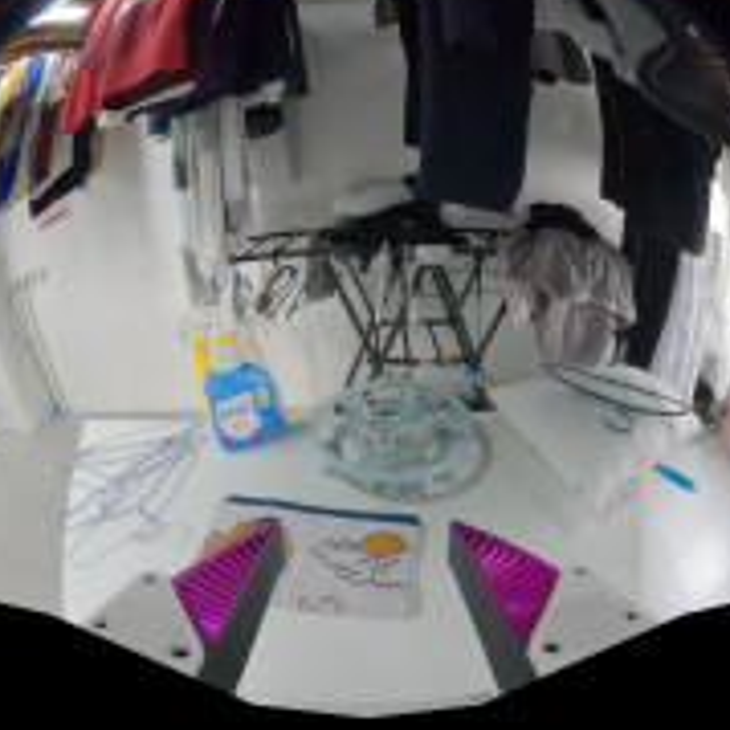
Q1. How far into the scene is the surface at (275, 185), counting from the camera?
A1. 1.487 m

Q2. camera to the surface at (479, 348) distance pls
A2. 1.357 m

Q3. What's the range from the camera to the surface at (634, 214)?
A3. 0.946 m

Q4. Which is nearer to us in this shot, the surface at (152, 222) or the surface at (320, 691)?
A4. The surface at (320, 691)

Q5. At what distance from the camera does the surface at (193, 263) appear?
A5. 1.050 m

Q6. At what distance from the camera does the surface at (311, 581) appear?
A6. 0.443 m

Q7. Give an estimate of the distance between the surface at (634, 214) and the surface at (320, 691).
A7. 1.588 m

